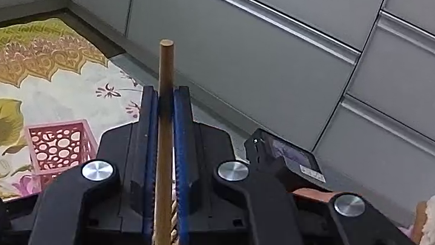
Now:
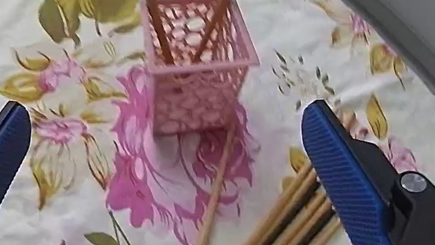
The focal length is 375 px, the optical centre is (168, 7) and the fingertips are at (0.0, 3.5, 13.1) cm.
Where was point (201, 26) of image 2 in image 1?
[68, 144]
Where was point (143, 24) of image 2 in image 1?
[28, 144]
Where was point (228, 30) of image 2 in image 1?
[86, 146]
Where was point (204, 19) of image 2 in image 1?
[69, 139]
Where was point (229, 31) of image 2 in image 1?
[87, 146]
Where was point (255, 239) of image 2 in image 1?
out of view
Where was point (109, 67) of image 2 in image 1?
[6, 177]
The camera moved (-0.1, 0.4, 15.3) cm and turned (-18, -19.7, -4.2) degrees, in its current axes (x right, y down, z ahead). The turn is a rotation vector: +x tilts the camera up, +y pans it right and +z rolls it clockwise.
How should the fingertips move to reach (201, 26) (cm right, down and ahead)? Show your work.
Same point in image 1: (68, 144)
Lens distortion: too large to triangulate
Depth ≈ 31.7 cm
Right of the camera = (x − centre x) × depth ÷ focal length = (201 − 168) × 31.7 ÷ 375 = 2.8 cm
Down from the camera = (y − centre y) × depth ÷ focal length = (26 − 7) × 31.7 ÷ 375 = 1.6 cm
Offset = (right, down, depth) − fingertips = (2.8, 1.6, 31.7) − (0.0, 3.5, 13.1) = (2.8, -1.9, 18.6) cm
Would closing now pinch that exact spot? no
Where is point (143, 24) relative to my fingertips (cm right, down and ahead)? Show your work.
Same point in image 1: (28, 144)
Lens distortion: too large to triangulate
Depth ≈ 27.1 cm
Right of the camera = (x − centre x) × depth ÷ focal length = (143 − 168) × 27.1 ÷ 375 = -1.8 cm
Down from the camera = (y − centre y) × depth ÷ focal length = (24 − 7) × 27.1 ÷ 375 = 1.2 cm
Offset = (right, down, depth) − fingertips = (-1.8, 1.2, 27.1) − (0.0, 3.5, 13.1) = (-1.8, -2.3, 14.0) cm
Would closing now pinch that exact spot? no
